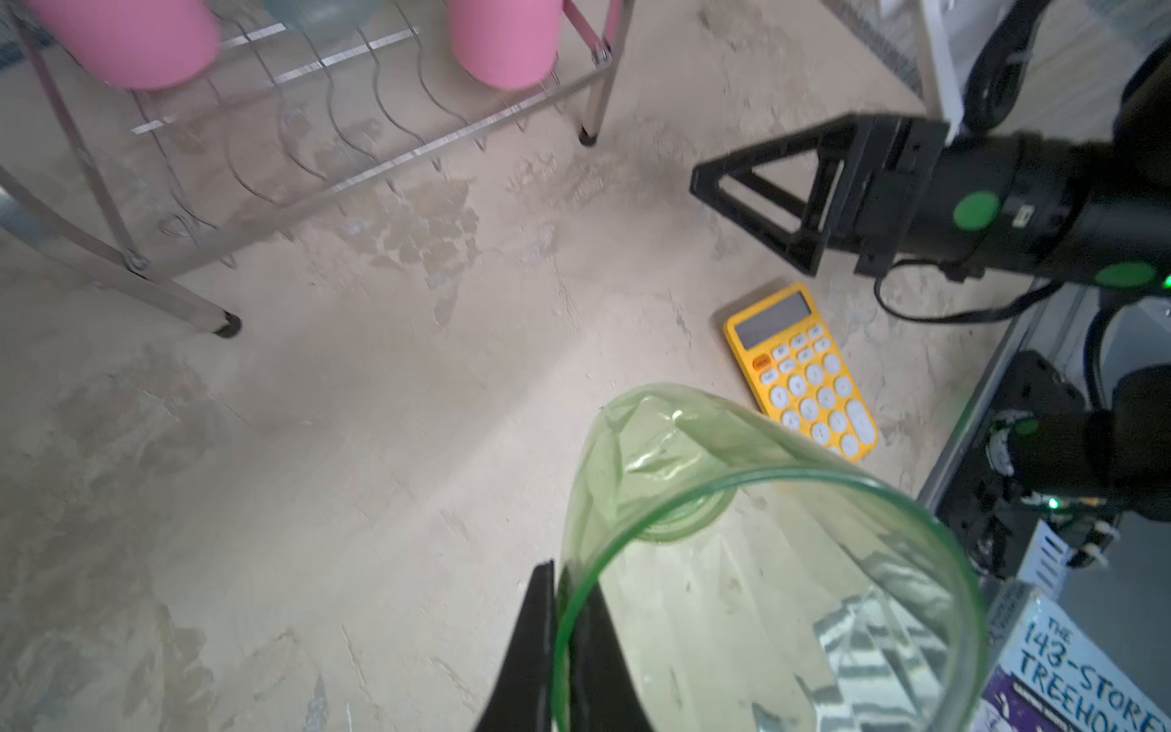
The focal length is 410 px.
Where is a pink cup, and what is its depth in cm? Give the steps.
Pixel: (506, 34)
Edges: (451, 44), (558, 44)
Size in the image = 558 - 451 = 107 px
Real size ≈ 7.3 cm
Depth = focal length * real size / size in the image = 410 * 7.3 / 107 = 28.0 cm
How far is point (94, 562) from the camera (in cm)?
23.8
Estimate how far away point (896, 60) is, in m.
0.461
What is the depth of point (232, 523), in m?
0.254
